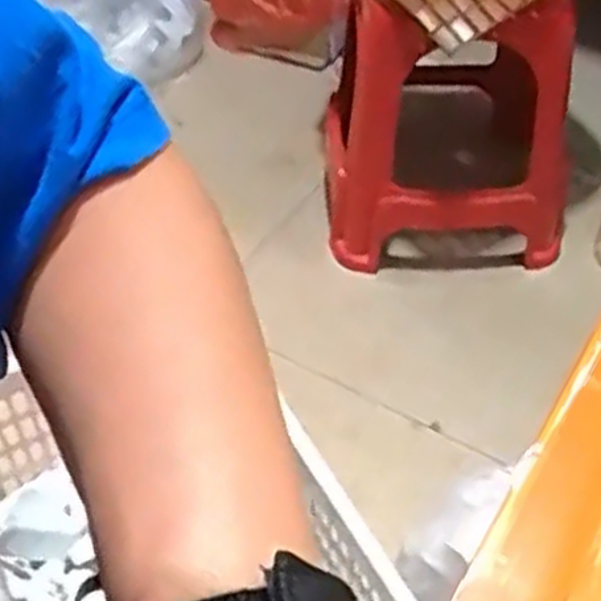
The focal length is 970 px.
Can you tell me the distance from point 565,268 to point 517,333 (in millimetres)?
221

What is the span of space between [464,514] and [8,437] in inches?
19.11

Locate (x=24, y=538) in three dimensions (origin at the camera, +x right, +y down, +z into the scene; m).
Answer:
(-0.292, 0.251, 1.056)

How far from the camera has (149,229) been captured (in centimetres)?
28.6

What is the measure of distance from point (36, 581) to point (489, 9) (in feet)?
2.599

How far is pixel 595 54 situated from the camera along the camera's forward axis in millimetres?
1780

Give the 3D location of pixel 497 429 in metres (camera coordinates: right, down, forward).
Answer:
(0.242, 0.159, 1.190)

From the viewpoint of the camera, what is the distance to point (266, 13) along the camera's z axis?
171.4 cm

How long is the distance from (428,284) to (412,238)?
0.302ft

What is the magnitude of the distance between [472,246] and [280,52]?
57.7 cm

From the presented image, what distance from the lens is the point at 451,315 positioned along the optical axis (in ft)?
4.434

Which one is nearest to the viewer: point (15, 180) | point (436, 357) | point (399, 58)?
point (15, 180)

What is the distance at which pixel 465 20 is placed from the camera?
1.076 metres

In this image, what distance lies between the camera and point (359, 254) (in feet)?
4.535

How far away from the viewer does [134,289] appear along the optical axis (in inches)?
10.92

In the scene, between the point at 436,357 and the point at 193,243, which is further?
the point at 436,357

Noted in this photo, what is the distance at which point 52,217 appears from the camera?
0.924 feet

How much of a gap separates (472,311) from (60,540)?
616 millimetres

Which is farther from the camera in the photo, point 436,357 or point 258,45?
point 258,45

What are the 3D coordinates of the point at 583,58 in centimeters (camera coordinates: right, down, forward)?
(54.4, -46.5, 182.5)

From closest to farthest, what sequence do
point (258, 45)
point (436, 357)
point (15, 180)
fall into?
point (15, 180)
point (436, 357)
point (258, 45)

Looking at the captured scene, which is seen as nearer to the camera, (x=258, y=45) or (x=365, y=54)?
(x=365, y=54)

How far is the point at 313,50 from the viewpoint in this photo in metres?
1.677
